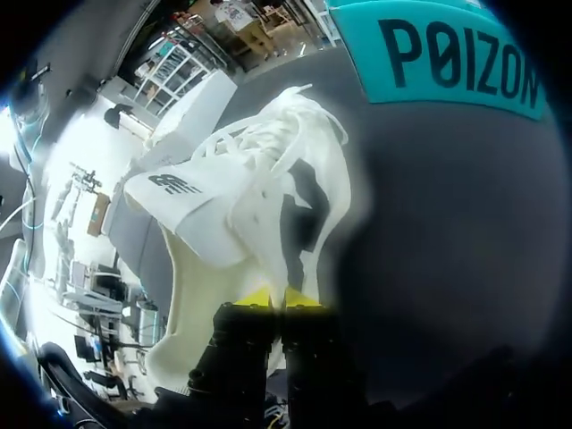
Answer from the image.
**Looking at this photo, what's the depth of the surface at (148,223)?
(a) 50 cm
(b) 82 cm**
(a)

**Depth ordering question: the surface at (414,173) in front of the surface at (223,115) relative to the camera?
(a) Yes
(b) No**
(a)

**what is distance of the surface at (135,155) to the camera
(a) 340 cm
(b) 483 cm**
(a)

